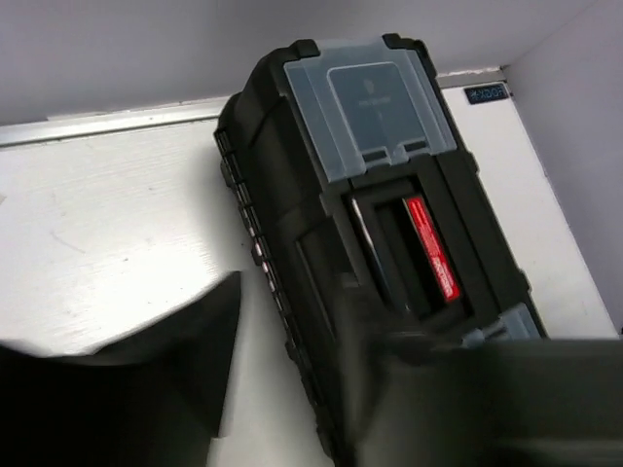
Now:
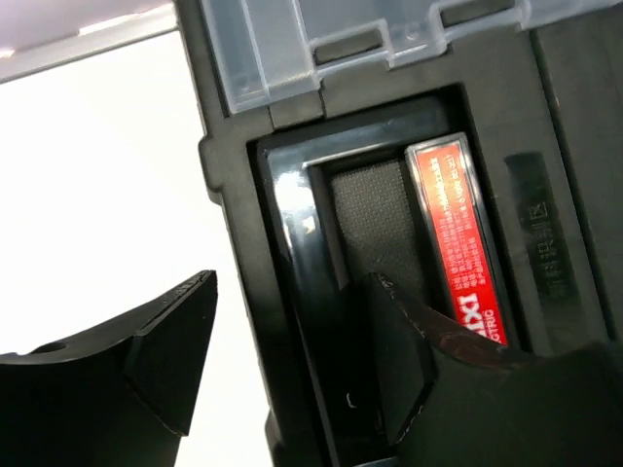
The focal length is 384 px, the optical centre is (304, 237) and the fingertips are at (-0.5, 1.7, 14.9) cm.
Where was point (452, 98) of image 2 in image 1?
[413, 179]
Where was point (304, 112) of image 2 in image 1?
[363, 182]
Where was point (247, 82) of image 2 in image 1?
[333, 170]
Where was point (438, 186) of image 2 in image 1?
[416, 213]
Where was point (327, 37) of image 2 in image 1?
[366, 151]
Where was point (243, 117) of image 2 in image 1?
[334, 185]
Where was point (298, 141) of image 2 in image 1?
[363, 194]
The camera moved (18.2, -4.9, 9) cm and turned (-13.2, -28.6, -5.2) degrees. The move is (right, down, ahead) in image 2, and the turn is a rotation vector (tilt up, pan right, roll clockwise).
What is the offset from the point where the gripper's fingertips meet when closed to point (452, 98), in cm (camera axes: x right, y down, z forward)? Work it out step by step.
Same point in image 1: (413, 179)
Lens distortion: small
With the camera's turn undone = (413, 179) rotated by (13.2, 28.6, 5.2) degrees = (717, 67)
Parallax in x = 717 − 452 = 265 px
Pixels from centre = 717 − 304 = 413 px
Depth = (focal length × move right − pixels from centre × move ahead) / parallax = (384 × 18.2 − 413 × 9) / 265 = (6988.8 − 3717) / 265 = 3271.8 / 265 = 12.3 cm
Right of the camera = (x − centre x) × depth / focal length = (452 − 304) × 12.3 / 384 = 4.7 cm
Down from the camera = (y − centre y) × depth / focal length = (98 − 237) × 12.3 / 384 = -4.5 cm
From the fingertips = (right, down, depth) − fingertips = (4.7, -4.5, 12.3) − (-0.5, 1.7, 14.9) = (5.2, -6.2, -2.6) cm
Would closing now pinch that exact spot? no
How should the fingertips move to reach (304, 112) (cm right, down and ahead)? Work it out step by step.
Same point in image 1: (363, 182)
Lens distortion: small
With the camera's turn undone = (363, 182) rotated by (13.2, 28.6, 5.2) degrees = (624, 76)
Parallax in x = 624 − 304 = 320 px
Pixels from centre = 624 − 304 = 320 px
Depth = (focal length × move right − pixels from centre × move ahead) / parallax = (384 × 18.2 − 320 × 9) / 320 = (6988.8 − 2880) / 320 = 4108.8 / 320 = 12.8 cm
Right of the camera = (x − centre x) × depth / focal length = (304 − 304) × 12.8 / 384 = 0.0 cm
Down from the camera = (y − centre y) × depth / focal length = (112 − 237) × 12.8 / 384 = -4.2 cm
From the fingertips = (right, down, depth) − fingertips = (0.0, -4.2, 12.8) − (-0.5, 1.7, 14.9) = (0.5, -5.9, -2.1) cm
Would closing now pinch that exact spot? no
